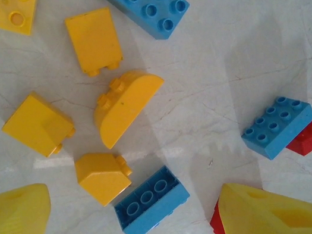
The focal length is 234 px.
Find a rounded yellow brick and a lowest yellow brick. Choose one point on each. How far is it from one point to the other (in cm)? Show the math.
Rounded yellow brick: at (124, 106), depth ~ 16.4 cm
Lowest yellow brick: at (101, 175), depth ~ 17.2 cm
Gap across the image ~ 5.3 cm
Depth gap = 17.2 - 16.4 = 0.8 cm
Distance = sqrt(gap across the image**2 + depth gap**2) = sqrt(5.3**2 + 0.8**2) = 5.4 cm
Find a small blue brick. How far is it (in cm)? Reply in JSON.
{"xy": [151, 202], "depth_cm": 20.4}
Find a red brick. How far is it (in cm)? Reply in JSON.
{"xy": [311, 136], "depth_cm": 23.5}
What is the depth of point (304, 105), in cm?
22.4
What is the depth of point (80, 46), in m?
0.16
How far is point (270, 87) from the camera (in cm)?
24.2
